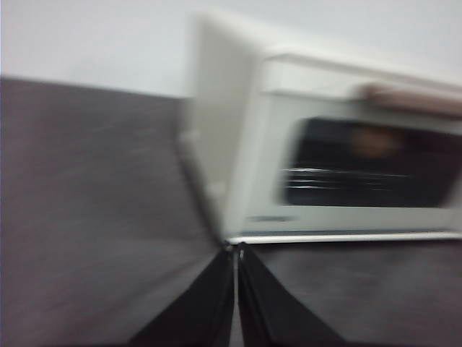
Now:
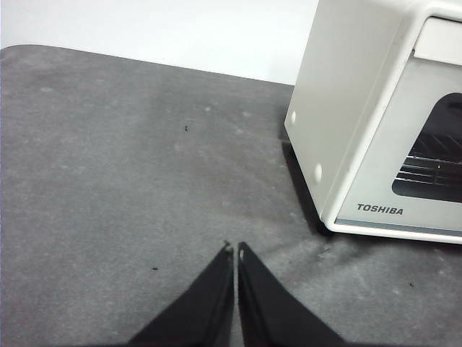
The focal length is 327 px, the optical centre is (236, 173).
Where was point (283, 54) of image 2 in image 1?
[178, 73]
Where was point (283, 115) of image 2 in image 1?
[180, 133]
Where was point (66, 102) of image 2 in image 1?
out of view
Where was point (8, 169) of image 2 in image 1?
out of view
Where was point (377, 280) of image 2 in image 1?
hidden
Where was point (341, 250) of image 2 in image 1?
hidden
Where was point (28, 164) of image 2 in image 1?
out of view
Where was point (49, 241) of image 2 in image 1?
out of view
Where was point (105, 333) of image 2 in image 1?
out of view
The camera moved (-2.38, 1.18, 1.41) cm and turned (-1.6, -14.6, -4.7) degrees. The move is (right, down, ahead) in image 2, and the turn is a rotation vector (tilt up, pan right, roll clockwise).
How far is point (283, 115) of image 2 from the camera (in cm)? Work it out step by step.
In image 1: (180, 133)
Lens distortion: small
Corrected for the turn = (180, 133) rotated by (1.6, 14.6, 4.7) degrees = (268, 123)
Shift in x = 268 - 283 = -15 px
Pixels from centre = 268 - 236 = 32 px
Depth = (focal length * move right - pixels from centre * move ahead) / shift = (327 * (-2.38) - 32 * 1.41) / (-15) = (-778.26 - 45.12) / (-15) = -823.38 / (-15) = 54.9 cm
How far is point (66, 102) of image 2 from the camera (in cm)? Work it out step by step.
In image 1: out of view, so can't triangulate
Depth by eye ≈ 46.2 cm
